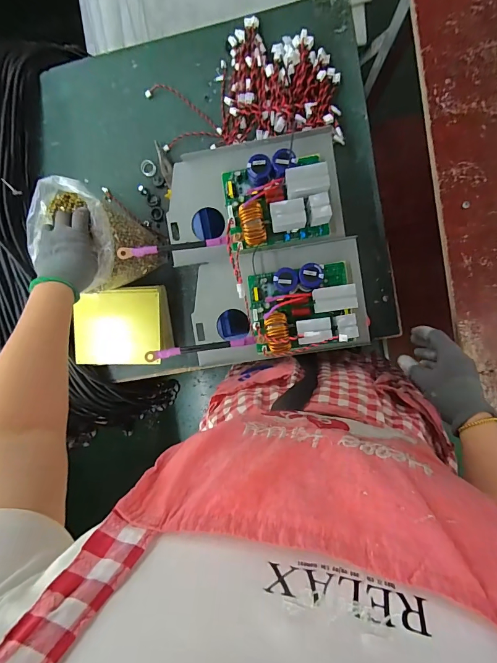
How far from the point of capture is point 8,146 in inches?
24.39

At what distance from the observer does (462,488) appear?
251 mm

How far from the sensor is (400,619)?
0.553 ft

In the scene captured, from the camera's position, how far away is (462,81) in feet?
1.718

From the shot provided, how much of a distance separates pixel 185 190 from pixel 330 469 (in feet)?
1.562

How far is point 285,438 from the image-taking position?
256mm

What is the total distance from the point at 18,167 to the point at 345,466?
733 mm

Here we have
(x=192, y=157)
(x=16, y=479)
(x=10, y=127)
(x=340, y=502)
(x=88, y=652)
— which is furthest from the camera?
(x=10, y=127)

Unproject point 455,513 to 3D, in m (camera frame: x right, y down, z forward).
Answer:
(0.127, 0.112, 0.216)

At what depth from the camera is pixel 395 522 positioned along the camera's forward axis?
20.3 cm

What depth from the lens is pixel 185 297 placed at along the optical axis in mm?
655

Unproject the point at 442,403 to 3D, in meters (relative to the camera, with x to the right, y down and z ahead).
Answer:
(0.240, 0.089, 0.434)

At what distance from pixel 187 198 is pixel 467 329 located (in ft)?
1.592

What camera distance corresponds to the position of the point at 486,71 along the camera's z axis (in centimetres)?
52.1

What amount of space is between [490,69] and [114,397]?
2.773ft

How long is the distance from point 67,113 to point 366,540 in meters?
0.800

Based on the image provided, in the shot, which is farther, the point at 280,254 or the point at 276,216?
the point at 280,254

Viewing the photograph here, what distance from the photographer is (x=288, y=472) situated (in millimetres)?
231

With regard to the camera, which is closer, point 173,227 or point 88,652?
point 88,652

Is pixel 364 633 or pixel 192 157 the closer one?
pixel 364 633

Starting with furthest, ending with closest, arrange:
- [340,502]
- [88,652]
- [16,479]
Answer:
[16,479] > [340,502] > [88,652]

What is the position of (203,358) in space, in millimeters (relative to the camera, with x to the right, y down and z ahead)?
(-75, 44, 578)

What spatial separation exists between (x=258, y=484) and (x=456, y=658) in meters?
0.118
